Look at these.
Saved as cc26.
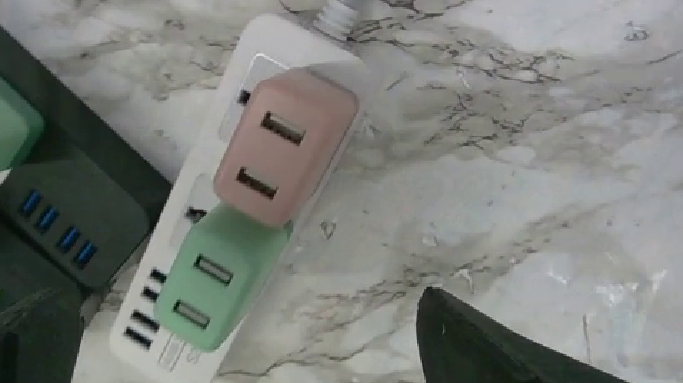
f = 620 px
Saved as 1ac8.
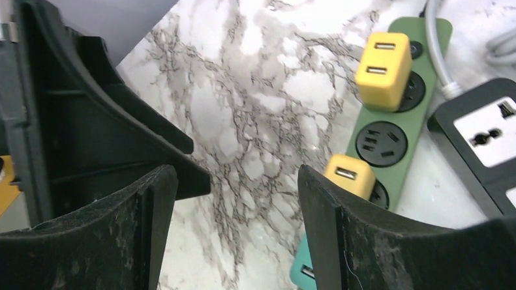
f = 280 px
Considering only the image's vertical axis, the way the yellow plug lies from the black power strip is up.
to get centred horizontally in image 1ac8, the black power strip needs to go left.
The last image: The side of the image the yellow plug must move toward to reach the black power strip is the right.
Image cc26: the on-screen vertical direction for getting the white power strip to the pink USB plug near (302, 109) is down
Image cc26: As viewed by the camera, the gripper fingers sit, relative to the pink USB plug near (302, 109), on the left.
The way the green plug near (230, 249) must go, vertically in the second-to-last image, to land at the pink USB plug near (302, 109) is up.
